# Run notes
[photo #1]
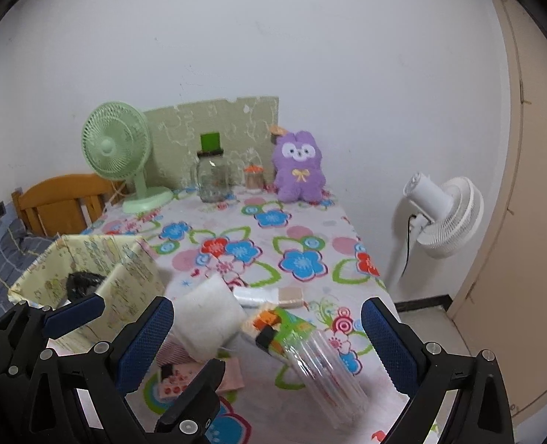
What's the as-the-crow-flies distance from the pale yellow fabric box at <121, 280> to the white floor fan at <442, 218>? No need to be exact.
77cm.

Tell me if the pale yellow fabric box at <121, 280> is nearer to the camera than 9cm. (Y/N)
N.

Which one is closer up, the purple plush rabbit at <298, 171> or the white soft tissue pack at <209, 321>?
The white soft tissue pack.

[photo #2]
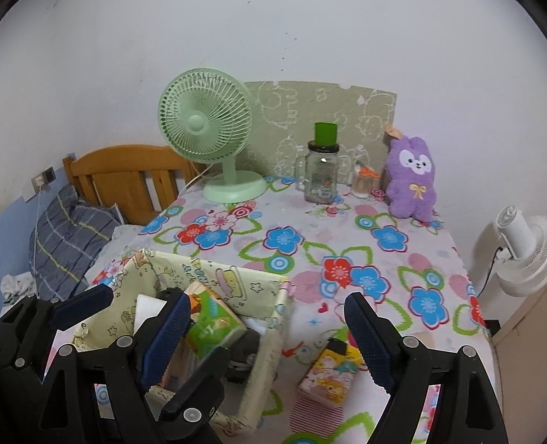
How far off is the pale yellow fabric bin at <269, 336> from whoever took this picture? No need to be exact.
17cm.

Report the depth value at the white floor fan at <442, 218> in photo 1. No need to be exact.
55cm.

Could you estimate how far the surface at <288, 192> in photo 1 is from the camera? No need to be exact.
57cm.

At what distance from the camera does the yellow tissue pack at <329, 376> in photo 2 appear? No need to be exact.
19cm.

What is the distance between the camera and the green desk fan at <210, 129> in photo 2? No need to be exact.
40cm.

